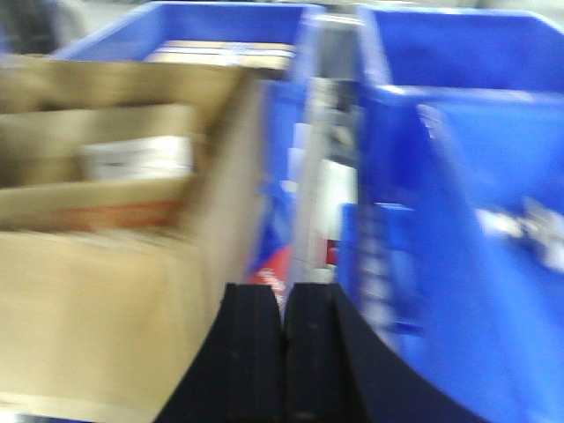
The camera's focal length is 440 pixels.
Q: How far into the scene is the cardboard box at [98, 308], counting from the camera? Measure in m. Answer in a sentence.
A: The camera is separated from the cardboard box at [98, 308] by 0.24 m.
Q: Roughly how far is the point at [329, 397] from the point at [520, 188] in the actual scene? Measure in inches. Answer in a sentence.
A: The distance separating the point at [329, 397] and the point at [520, 188] is roughly 20 in.
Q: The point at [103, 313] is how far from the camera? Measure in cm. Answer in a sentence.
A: Seen from the camera, the point at [103, 313] lies at a depth of 24 cm.
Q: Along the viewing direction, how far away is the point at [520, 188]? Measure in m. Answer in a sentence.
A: The distance from the camera to the point at [520, 188] is 0.50 m.
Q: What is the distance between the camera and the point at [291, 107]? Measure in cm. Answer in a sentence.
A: The estimated depth of the point at [291, 107] from the camera is 50 cm.
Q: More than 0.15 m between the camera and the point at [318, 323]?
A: no
